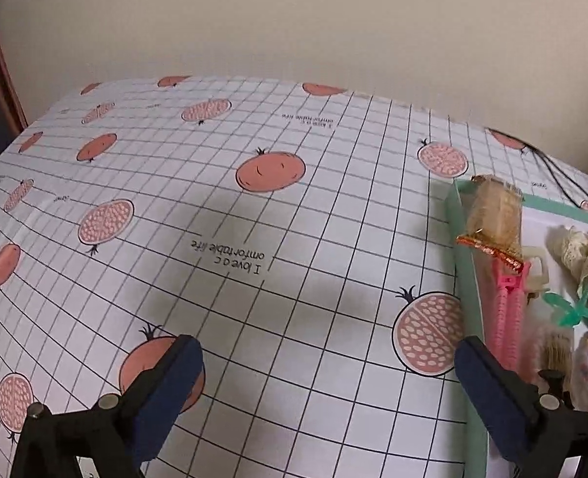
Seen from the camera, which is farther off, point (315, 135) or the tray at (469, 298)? point (315, 135)
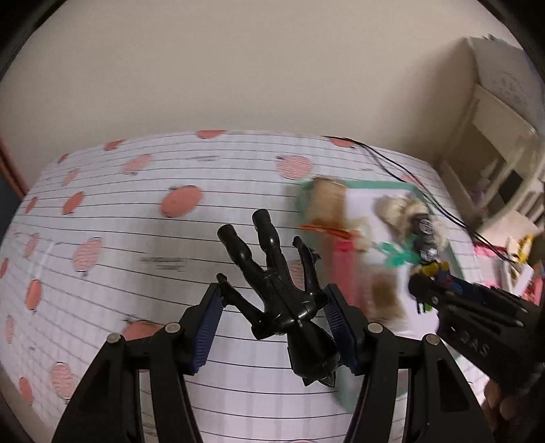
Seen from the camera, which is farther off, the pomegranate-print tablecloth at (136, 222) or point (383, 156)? point (383, 156)
